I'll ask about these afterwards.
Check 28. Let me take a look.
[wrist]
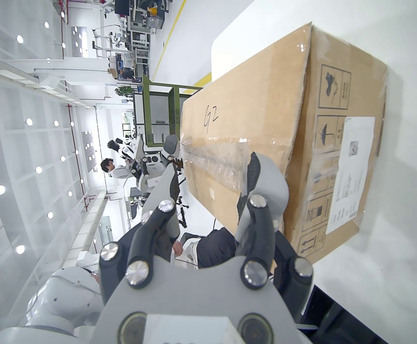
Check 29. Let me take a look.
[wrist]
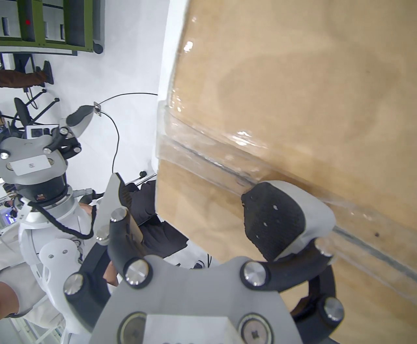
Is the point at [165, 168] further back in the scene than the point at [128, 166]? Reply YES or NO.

NO

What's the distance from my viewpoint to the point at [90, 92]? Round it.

60 inches

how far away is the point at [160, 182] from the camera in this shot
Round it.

7 inches

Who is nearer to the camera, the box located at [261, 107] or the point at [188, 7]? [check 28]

the box located at [261, 107]

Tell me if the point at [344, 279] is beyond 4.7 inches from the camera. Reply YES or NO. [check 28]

YES

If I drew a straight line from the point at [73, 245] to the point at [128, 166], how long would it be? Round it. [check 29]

59 inches

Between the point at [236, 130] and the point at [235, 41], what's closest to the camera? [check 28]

the point at [236, 130]

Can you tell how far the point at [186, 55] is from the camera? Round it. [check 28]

98 inches

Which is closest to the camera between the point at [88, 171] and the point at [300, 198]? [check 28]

the point at [300, 198]

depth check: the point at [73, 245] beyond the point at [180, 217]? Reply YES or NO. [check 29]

YES

